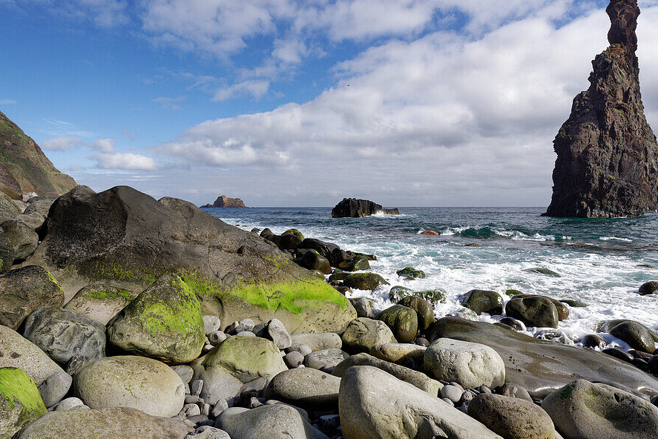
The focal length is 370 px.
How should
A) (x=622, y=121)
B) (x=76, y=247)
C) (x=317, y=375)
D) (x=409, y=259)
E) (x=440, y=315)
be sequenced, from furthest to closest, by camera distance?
1. (x=622, y=121)
2. (x=409, y=259)
3. (x=440, y=315)
4. (x=76, y=247)
5. (x=317, y=375)

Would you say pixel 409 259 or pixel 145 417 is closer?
pixel 145 417

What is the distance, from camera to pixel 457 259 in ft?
55.0

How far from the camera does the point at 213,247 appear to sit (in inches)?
279

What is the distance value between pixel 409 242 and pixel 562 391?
750 inches

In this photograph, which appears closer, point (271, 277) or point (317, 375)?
point (317, 375)

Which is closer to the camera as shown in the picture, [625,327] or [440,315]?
[625,327]

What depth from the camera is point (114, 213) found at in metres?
6.45

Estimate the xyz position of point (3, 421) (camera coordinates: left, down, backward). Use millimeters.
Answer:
(2463, 1535, -2793)

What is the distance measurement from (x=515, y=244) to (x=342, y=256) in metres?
13.8

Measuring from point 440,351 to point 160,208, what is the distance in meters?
5.45

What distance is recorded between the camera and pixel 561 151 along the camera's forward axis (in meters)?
61.6

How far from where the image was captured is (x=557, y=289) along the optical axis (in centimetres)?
1148

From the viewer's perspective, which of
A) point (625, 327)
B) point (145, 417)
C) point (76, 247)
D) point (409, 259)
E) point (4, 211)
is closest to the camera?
point (145, 417)

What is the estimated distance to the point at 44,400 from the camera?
3.62m

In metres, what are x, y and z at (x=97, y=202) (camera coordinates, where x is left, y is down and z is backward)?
(4.02, -0.29, -6.51)

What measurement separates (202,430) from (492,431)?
2.65m

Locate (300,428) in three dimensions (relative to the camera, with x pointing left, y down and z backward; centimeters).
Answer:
(25, 187, -326)

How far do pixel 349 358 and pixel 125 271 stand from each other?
398cm

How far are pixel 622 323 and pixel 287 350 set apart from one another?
714 cm

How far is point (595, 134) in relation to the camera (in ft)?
194

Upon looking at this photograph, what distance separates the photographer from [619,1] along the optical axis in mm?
74498

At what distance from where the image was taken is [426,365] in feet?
17.2
